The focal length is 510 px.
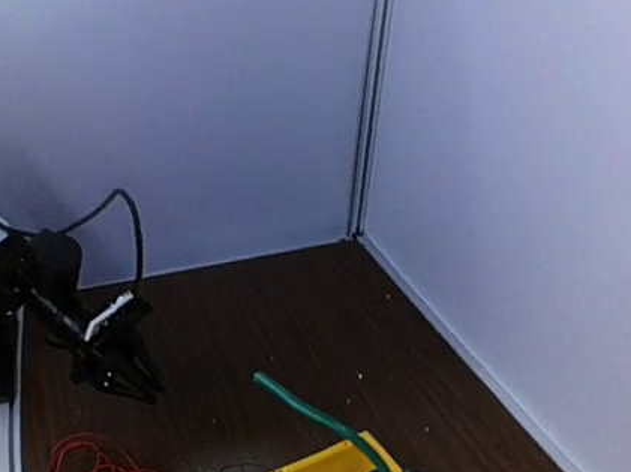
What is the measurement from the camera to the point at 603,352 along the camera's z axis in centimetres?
56.8

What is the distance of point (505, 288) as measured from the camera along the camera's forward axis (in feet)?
2.407

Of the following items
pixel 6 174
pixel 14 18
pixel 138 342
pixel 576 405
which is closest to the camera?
pixel 138 342

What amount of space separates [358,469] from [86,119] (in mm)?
698

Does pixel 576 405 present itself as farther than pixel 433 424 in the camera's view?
No

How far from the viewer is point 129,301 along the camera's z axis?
528 mm

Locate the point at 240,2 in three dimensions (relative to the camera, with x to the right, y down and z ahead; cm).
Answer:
(-13.8, -39.7, 80.7)

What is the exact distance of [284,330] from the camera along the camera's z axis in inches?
33.69

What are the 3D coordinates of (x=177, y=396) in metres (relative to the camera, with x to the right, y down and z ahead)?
(-0.209, 0.236, 0.716)

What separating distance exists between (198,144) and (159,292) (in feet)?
0.921

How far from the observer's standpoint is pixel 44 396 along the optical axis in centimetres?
68.2

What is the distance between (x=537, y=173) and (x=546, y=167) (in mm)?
20

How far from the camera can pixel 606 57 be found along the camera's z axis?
496 millimetres

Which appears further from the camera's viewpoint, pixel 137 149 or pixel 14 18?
pixel 137 149

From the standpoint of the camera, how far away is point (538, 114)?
2.021 feet

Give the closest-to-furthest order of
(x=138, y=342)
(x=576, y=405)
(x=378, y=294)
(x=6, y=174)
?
(x=138, y=342) < (x=576, y=405) < (x=6, y=174) < (x=378, y=294)

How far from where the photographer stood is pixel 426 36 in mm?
814

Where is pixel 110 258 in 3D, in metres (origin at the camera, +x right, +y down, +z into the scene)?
(-0.407, 0.045, 0.954)

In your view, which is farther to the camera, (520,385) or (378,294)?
(378,294)

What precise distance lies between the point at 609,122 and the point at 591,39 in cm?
10.4

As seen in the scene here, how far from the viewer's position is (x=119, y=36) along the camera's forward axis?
756mm

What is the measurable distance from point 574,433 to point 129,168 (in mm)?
855

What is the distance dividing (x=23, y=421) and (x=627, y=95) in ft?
2.978
